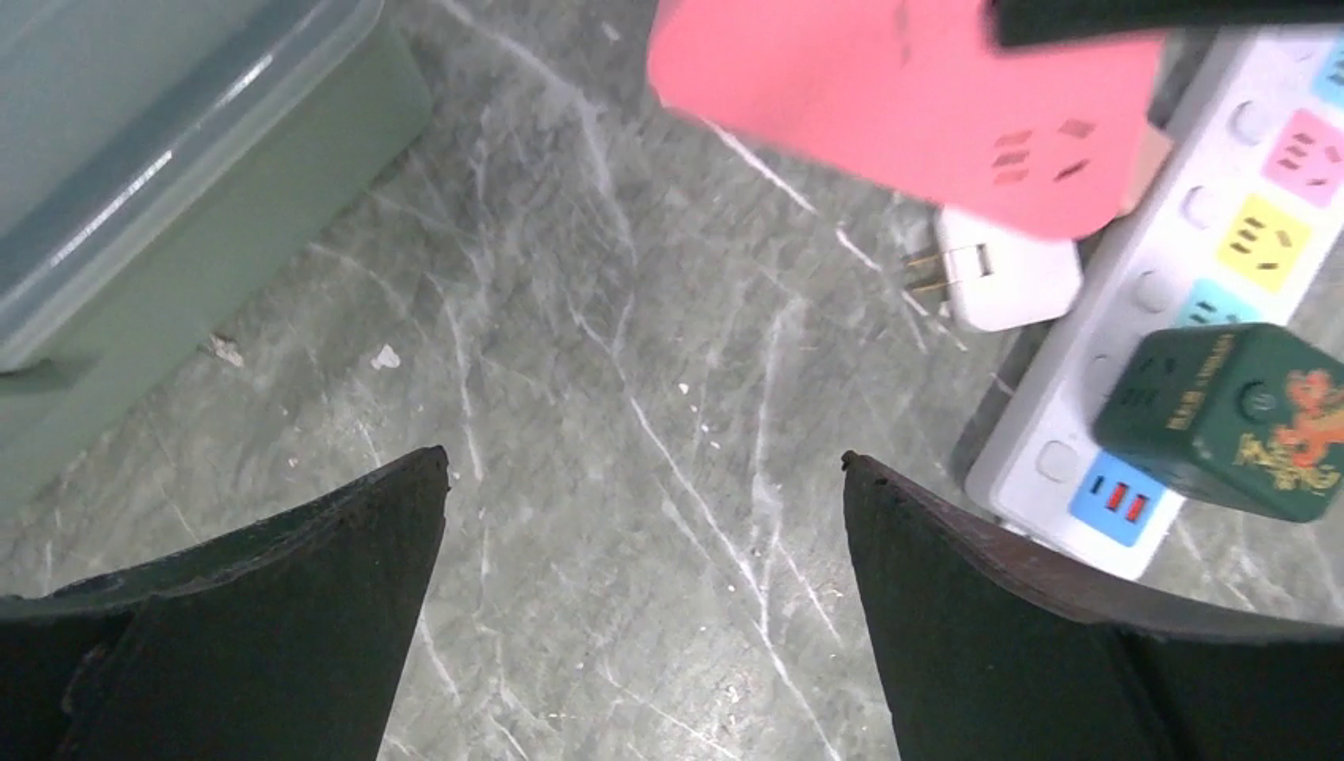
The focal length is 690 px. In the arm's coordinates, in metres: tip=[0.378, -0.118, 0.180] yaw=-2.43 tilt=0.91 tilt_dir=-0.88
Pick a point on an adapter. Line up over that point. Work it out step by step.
Adapter: at (1008, 279)
Spot straight below the gripper: (649, 432)
Error right in the image ~ 0.157 m
Error up in the image ~ 0.070 m
Image right, in the arm's axes = (cos(yaw), sin(yaw)) = (cos(-2.43), sin(-2.43)) = (-0.757, -0.653)
Image up, in the arm's axes = (-sin(yaw), cos(yaw)) = (0.653, -0.757)
Move = error right * image right + error up * image up = 0.157 * (-0.757, -0.653) + 0.070 * (0.653, -0.757) = (-0.073, -0.156) m
Target = tip + move = (0.378, -0.118) + (-0.073, -0.156) = (0.305, -0.274) m
Length of the move = sqrt((-0.073)**2 + (-0.156)**2) = 0.172 m
Lined up to begin with (within 0.02 m)? 0.172 >= 0.02, so no
